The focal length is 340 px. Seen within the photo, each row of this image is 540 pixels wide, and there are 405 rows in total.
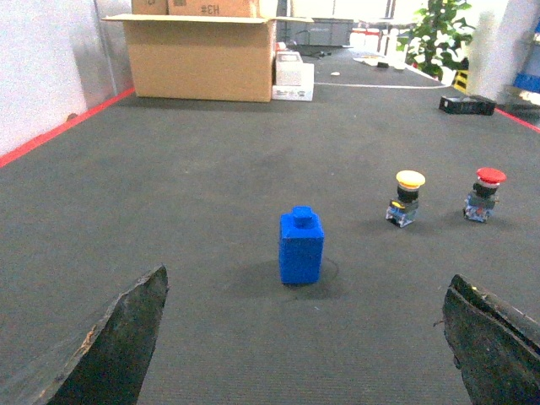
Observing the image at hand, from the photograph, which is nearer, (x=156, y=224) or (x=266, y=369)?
(x=266, y=369)

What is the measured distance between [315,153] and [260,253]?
38.3cm

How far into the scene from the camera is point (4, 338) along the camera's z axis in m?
0.338

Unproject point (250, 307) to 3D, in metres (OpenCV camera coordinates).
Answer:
(-0.032, 0.106, 0.376)

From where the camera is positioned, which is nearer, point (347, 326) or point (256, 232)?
point (347, 326)

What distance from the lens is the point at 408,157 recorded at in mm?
774

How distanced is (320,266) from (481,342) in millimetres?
313

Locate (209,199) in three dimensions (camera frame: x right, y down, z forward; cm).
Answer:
(-11.8, -2.1, 58.4)

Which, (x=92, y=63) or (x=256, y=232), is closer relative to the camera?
(x=256, y=232)

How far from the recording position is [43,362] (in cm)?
6.4

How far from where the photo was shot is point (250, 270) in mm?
427

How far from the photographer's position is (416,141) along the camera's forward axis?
867 millimetres

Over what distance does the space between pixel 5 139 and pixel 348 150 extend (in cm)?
77.0

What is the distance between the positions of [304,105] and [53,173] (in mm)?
764

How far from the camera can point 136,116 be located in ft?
3.229

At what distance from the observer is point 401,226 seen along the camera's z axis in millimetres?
514

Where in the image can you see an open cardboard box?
(203,55)

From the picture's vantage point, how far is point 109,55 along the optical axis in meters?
1.154
